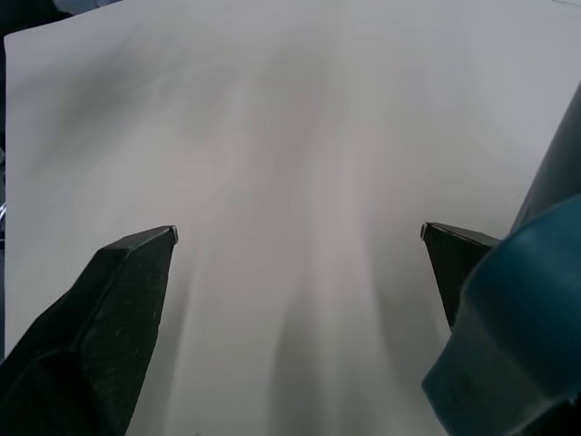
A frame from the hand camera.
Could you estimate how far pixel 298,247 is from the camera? Around 15.7 cm.
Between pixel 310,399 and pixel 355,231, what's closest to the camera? Pixel 310,399 is closer.
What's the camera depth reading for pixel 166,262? 9.5 cm or so.
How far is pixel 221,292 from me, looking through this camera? 14.5 cm.
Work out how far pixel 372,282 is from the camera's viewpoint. It's 14.0 cm away.
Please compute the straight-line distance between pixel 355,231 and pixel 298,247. About 2.6 cm apart.
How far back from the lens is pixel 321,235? It's 15.9 cm away.
